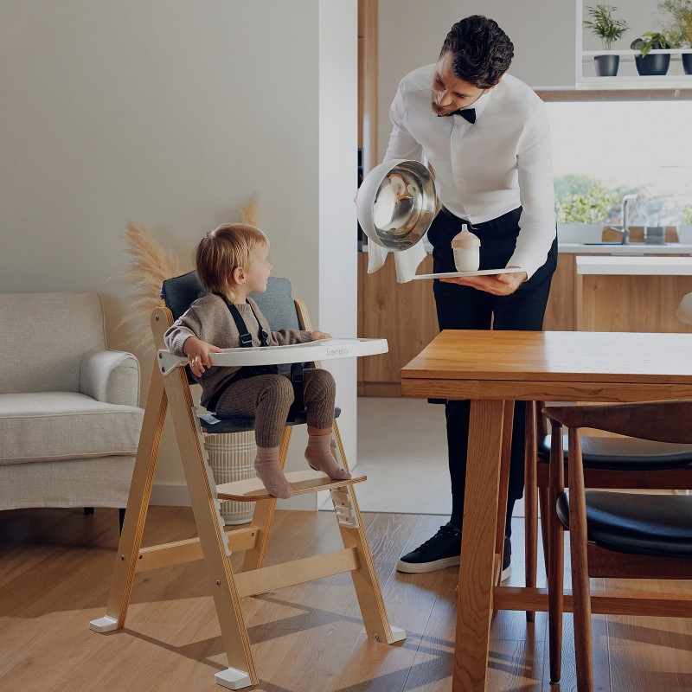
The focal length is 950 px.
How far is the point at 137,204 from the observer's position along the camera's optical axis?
11.4ft

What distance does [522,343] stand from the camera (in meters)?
2.14

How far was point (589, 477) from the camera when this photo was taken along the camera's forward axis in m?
2.13

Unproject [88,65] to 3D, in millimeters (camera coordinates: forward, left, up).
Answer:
(3455, 933, 1017)

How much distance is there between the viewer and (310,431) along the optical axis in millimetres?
2293

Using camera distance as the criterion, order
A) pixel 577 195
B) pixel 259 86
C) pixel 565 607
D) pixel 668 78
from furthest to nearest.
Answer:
1. pixel 577 195
2. pixel 668 78
3. pixel 259 86
4. pixel 565 607

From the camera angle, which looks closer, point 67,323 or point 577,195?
point 67,323

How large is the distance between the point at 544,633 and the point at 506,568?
421 millimetres

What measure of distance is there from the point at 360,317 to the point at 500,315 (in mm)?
3135

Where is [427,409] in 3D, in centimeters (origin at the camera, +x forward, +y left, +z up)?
(556, -48, -37)

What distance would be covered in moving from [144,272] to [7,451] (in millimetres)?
800

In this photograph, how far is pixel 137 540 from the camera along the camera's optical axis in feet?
7.55

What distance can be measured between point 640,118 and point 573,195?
650 millimetres

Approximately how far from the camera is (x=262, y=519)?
2.56m

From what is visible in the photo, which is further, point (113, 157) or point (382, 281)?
point (382, 281)

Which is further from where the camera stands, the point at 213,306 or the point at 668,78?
the point at 668,78

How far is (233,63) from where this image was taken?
336 cm

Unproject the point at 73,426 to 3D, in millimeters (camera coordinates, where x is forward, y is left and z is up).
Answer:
(2945, 843, -250)

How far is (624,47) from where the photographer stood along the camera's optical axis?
590cm

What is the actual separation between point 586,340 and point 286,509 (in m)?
1.58

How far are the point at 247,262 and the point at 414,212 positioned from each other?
16.9 inches

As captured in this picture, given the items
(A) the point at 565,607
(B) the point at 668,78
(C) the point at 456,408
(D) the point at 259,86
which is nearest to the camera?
(A) the point at 565,607

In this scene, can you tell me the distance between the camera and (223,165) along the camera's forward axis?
3.41 meters
